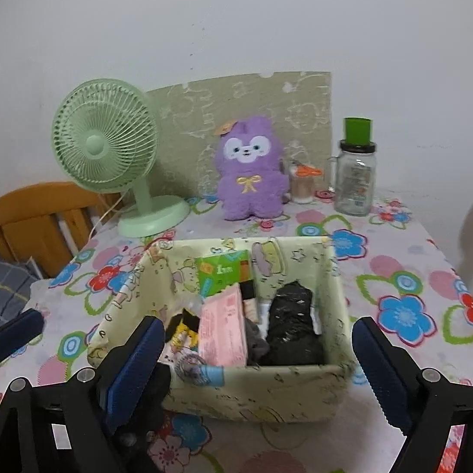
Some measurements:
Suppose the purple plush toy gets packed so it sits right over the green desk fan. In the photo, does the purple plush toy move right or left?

Left.

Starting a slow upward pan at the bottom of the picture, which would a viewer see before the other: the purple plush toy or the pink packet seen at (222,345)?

The pink packet.

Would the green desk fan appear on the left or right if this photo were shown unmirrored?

Left.

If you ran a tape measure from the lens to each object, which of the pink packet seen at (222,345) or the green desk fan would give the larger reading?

The green desk fan.

